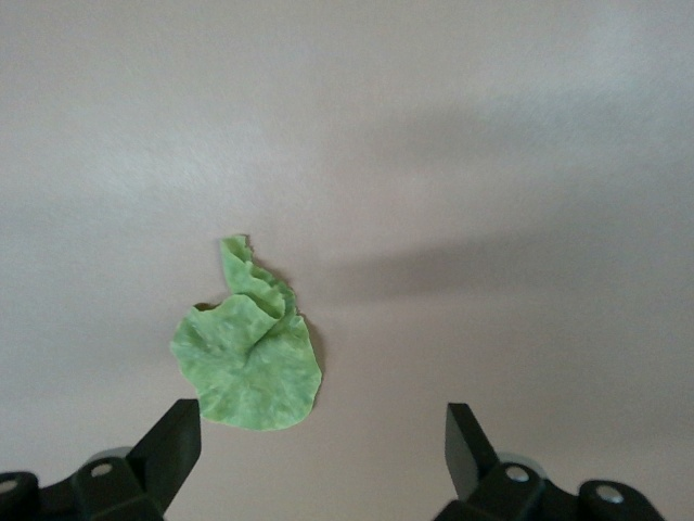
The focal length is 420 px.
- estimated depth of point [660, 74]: 26.2 cm
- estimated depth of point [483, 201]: 28.3 cm
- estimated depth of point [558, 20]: 25.5 cm
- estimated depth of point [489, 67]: 26.2 cm
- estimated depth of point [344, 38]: 25.8 cm
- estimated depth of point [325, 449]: 33.3 cm
